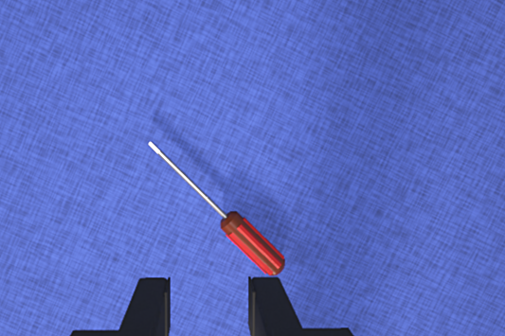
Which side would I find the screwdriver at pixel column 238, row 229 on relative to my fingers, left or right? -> right
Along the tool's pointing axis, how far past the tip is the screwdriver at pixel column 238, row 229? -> around 14.4 centimeters
